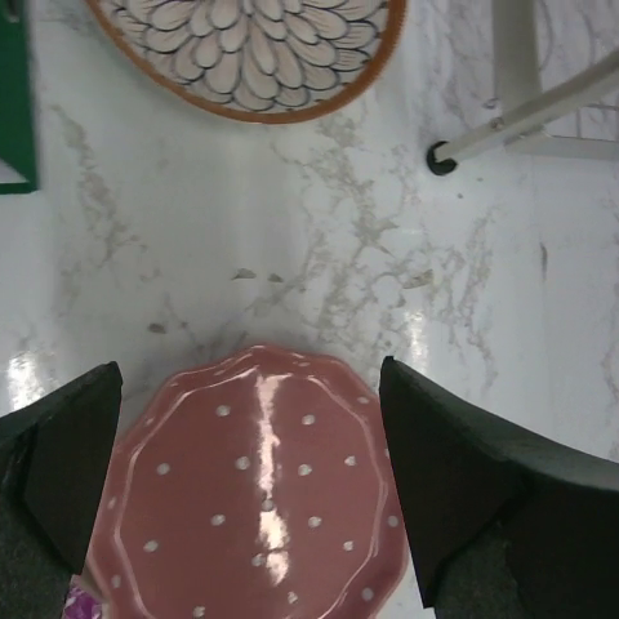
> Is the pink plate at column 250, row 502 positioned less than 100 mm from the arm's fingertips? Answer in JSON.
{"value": false}
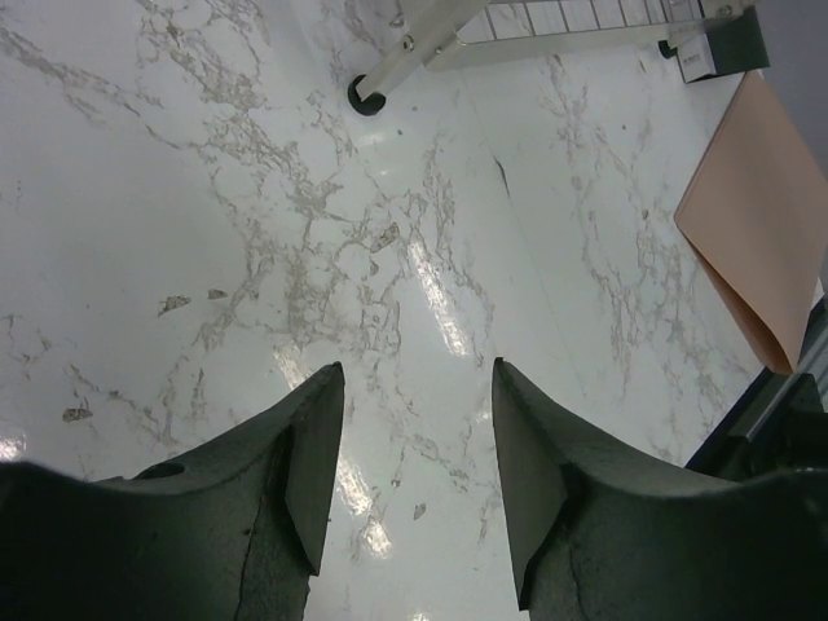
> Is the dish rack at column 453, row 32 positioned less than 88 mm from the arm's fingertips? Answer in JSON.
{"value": false}
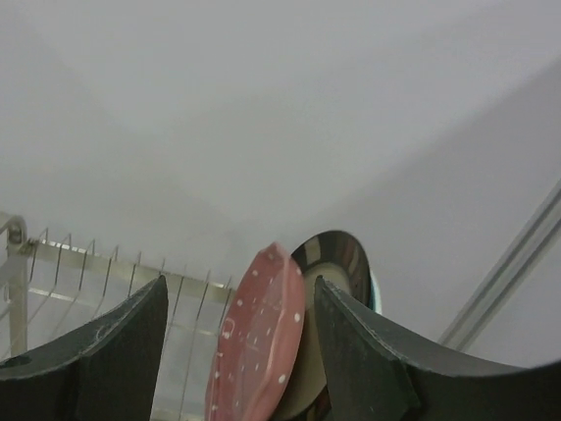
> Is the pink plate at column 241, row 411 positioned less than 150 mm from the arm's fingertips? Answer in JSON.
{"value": false}
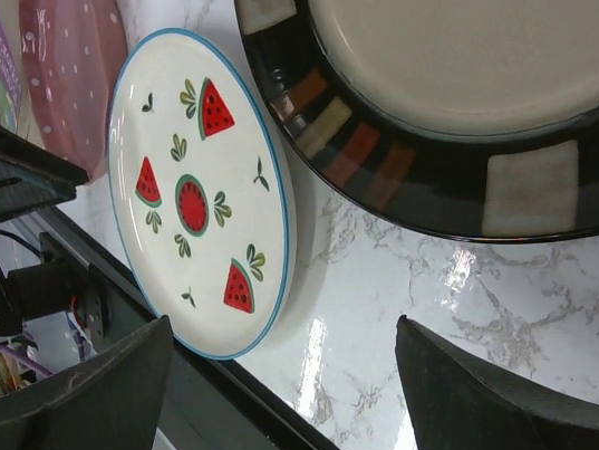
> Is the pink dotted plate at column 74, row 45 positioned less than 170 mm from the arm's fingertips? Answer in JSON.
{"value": false}
